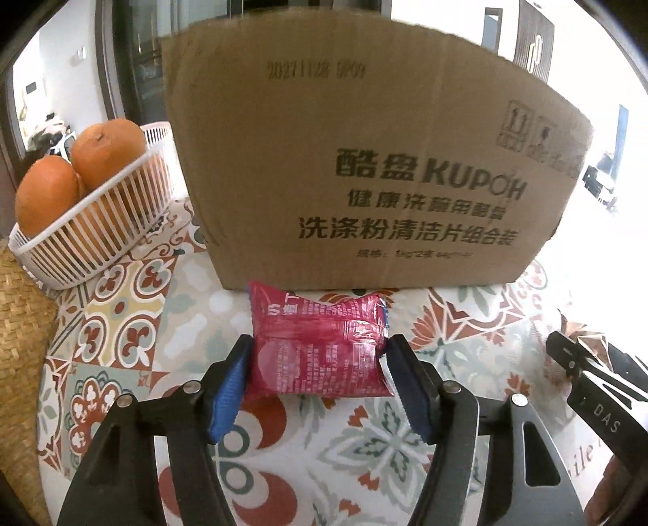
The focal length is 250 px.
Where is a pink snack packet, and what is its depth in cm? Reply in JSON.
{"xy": [317, 351], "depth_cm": 9.8}
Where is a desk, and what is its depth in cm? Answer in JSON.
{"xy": [122, 307], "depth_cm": 14.8}
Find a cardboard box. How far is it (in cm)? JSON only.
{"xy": [365, 162], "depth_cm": 9.0}
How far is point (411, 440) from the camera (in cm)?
10.3
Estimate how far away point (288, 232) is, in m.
0.118
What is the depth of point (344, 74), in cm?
6.3
